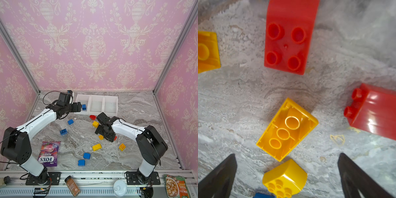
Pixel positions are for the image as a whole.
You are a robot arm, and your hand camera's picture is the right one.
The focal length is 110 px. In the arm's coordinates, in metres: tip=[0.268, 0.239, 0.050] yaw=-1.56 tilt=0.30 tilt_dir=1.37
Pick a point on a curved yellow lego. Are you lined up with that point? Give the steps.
Curved yellow lego: pixel (284, 178)
Spot straight below the gripper: (289, 145)
Gap right in the picture ≈ -0.007 m
Gap up in the picture ≈ -0.056 m
Picture right, in the arm's axes = (cos(yaw), sin(yaw)) = (cos(-1.56), sin(-1.56)) = (0.011, -1.000)
Picture up, in the arm's axes = (-sin(yaw), cos(yaw)) = (1.000, 0.011)
Move = gap right × picture right + gap up × picture up = -0.007 × (0.011, -1.000) + (-0.056) × (1.000, 0.011) = (-0.056, 0.006) m
Goal = tip + move = (0.268, 0.239) + (-0.056, 0.006) = (0.212, 0.245) m
Distance to move = √((-0.056)² + 0.006²) = 0.056 m
Lined up (within 0.02 m)? 0.056 ≥ 0.02, so no
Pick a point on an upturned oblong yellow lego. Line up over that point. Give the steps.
Upturned oblong yellow lego: pixel (287, 129)
Spot straight below the gripper: (289, 145)
Gap right in the picture ≈ -0.002 m
Gap up in the picture ≈ 0.018 m
Picture right, in the arm's axes = (cos(yaw), sin(yaw)) = (cos(-1.56), sin(-1.56)) = (0.011, -1.000)
Picture up, in the arm's axes = (-sin(yaw), cos(yaw)) = (1.000, 0.011)
Move = gap right × picture right + gap up × picture up = -0.002 × (0.011, -1.000) + 0.018 × (1.000, 0.011) = (0.018, 0.002) m
Goal = tip + move = (0.268, 0.239) + (0.018, 0.002) = (0.286, 0.241) m
Distance to move = √(0.018² + 0.002²) = 0.018 m
Lined up before moving (within 0.02 m)? 0.018 < 0.02, so yes
